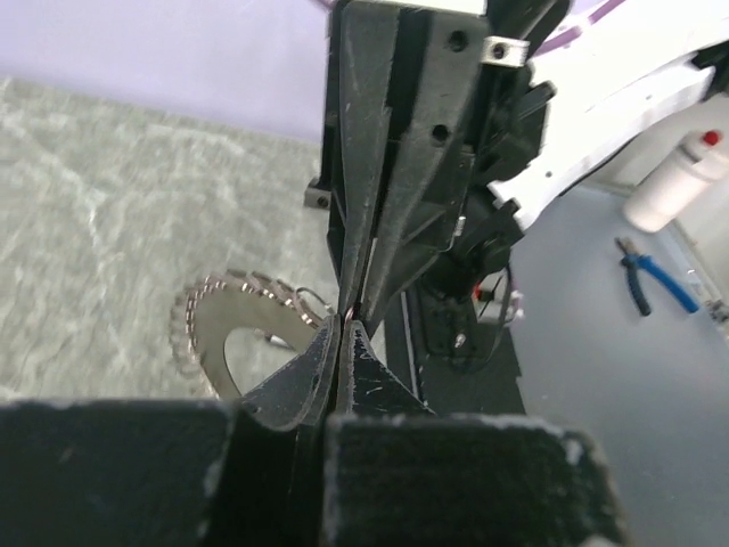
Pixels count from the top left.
the spot at x=108, y=215 range from camera = 47.7 cm
lens-to-spot at x=715, y=324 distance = 66.6 cm
estimated depth of the spot at x=601, y=230 = 73.5 cm
the spot at x=715, y=324 distance from the spot at x=108, y=215 = 84.0 cm
range to the spot at x=596, y=115 = 38.1 cm
